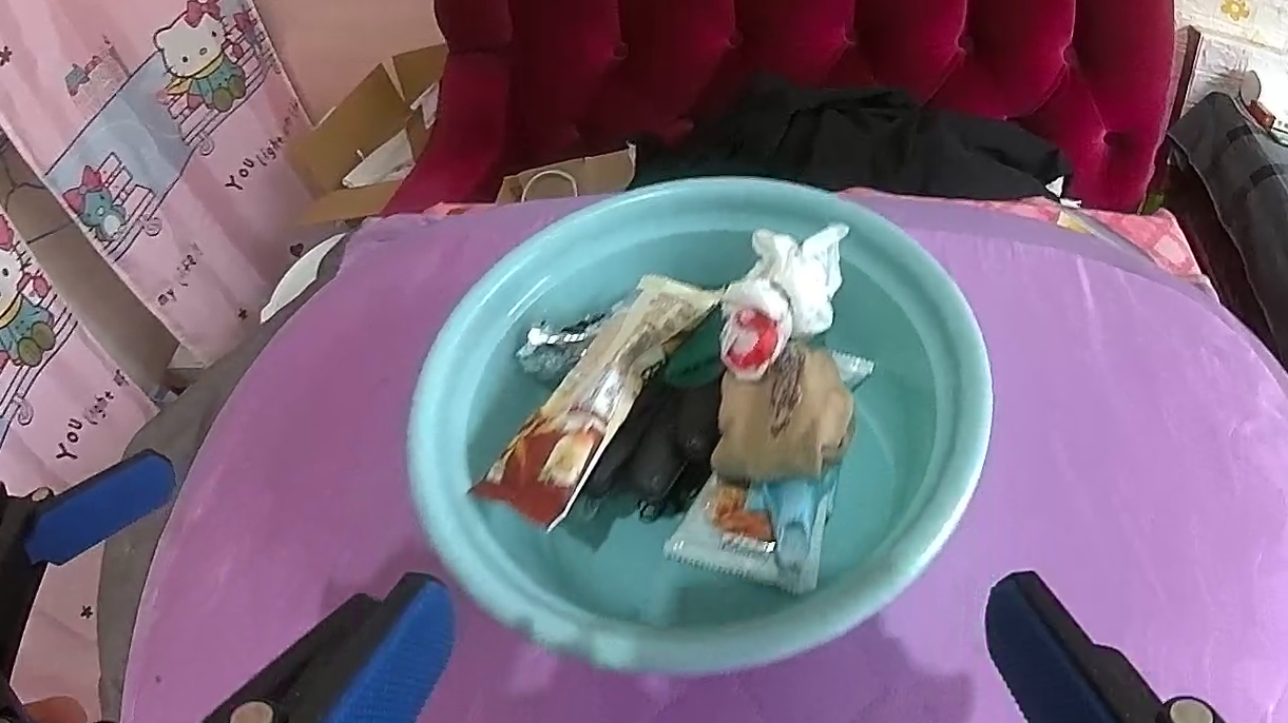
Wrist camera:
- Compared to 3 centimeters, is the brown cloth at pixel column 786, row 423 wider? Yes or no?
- yes
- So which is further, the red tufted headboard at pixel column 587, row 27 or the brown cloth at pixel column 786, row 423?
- the red tufted headboard
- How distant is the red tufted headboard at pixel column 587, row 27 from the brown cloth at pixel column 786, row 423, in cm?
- about 90.6 centimeters
